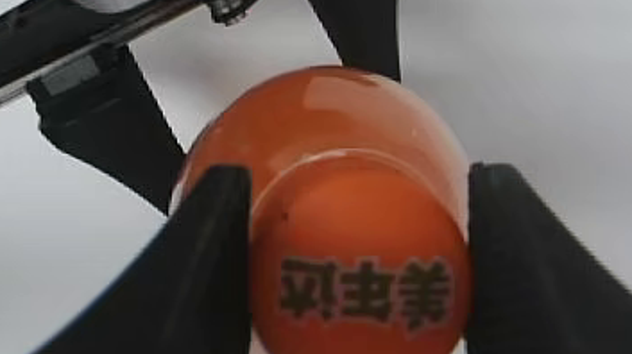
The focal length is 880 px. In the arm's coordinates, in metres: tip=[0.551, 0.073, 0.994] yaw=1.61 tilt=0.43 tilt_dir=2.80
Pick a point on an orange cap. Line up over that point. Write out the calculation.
Orange cap: pixel (362, 285)
Spot straight below the gripper: (362, 235)
Gap right in the image: about -0.002 m
Gap up in the image: about -0.003 m
Image right, in the arm's axes = (cos(yaw), sin(yaw)) = (cos(1.61), sin(1.61)) = (-0.039, 0.999)
Image up, in the arm's axes = (-sin(yaw), cos(yaw)) = (-0.999, -0.039)
Move = gap right * image right + gap up * image up = -0.002 * (-0.039, 0.999) + (-0.003) * (-0.999, -0.039) = (0.003, -0.002) m
Target = tip + move = (0.551, 0.073) + (0.003, -0.002) = (0.554, 0.071) m
Distance to move = sqrt(0.003^2 + (-0.002)^2) = 0.004 m
Lined up before moving (within 0.02 m)? 0.004 < 0.02, so yes
